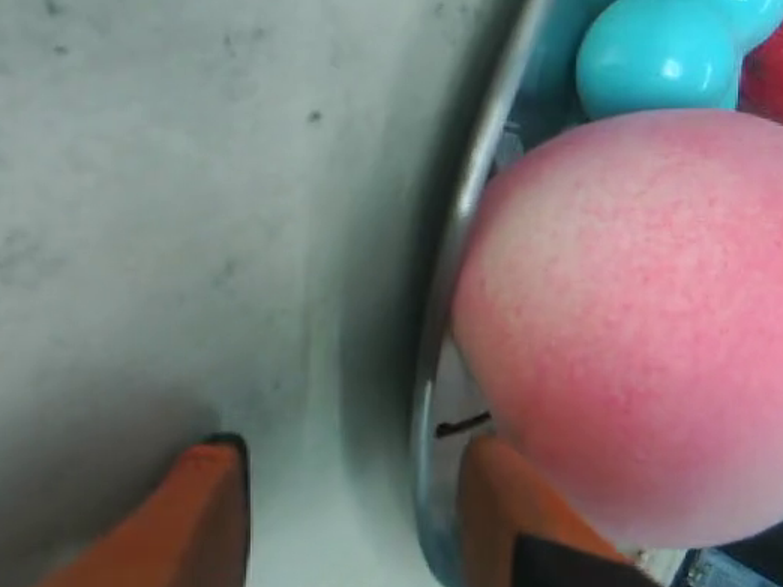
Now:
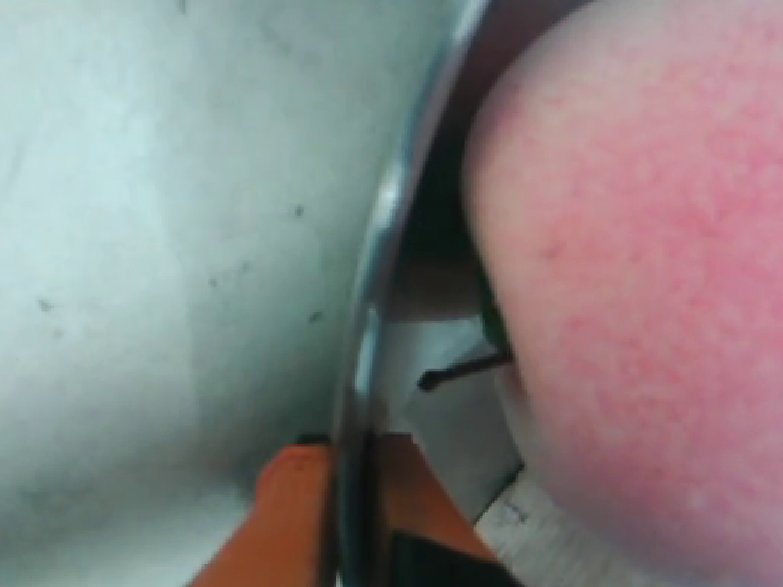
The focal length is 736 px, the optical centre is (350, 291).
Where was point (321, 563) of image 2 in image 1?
on the gripper
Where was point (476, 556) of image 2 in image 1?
on the gripper
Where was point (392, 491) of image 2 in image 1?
on the gripper
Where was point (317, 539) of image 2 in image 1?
on the gripper
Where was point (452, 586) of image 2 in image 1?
on the gripper
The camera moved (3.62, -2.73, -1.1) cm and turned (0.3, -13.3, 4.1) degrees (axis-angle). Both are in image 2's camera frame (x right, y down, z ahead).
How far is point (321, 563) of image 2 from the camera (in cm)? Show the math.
Same point in image 1: it moves with the camera, so can't triangulate
Estimated depth: about 7.9 cm
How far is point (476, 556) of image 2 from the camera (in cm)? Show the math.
Same point in image 1: it moves with the camera, so can't triangulate
Estimated depth: about 8.2 cm
